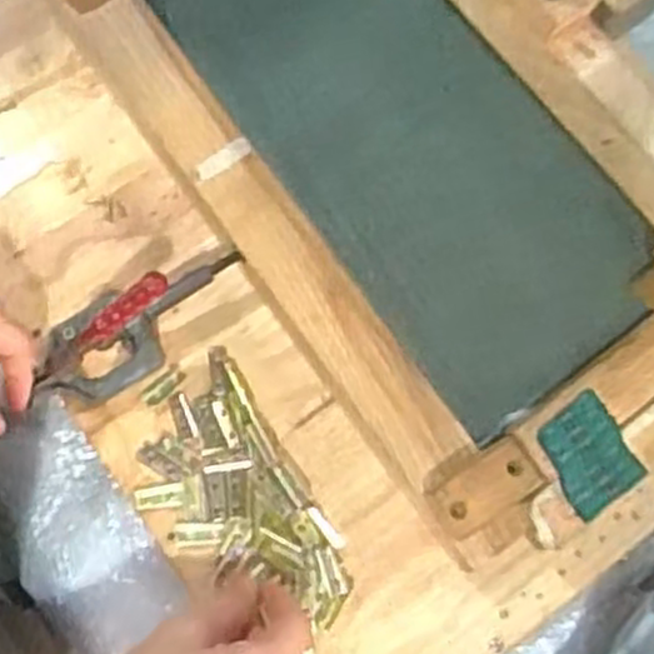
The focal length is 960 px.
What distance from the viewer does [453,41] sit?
0.59m

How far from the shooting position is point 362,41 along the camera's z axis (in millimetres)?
589

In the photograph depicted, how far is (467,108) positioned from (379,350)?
156 millimetres

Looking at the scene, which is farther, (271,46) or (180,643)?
(271,46)

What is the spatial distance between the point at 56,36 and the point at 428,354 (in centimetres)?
32.5

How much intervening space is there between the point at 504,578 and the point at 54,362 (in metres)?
0.29

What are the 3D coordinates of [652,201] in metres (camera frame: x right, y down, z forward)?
(0.183, -0.071, 0.549)

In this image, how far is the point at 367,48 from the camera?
0.59m

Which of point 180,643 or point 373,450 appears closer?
point 180,643

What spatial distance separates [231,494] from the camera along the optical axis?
0.58 metres

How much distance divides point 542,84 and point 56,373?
33.1cm

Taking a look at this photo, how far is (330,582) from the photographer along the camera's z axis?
0.57 metres

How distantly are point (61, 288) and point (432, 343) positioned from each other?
9.13 inches

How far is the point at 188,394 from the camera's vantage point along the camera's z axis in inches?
23.25

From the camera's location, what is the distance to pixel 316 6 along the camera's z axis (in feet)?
1.95

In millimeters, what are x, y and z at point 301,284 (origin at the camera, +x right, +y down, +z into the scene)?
(-15, -26, 574)

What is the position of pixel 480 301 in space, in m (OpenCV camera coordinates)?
(0.090, -0.015, 0.569)

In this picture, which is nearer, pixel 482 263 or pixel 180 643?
pixel 180 643

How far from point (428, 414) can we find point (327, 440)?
2.65 inches

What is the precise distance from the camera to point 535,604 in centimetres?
58.7

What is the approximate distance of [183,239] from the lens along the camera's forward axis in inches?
23.83
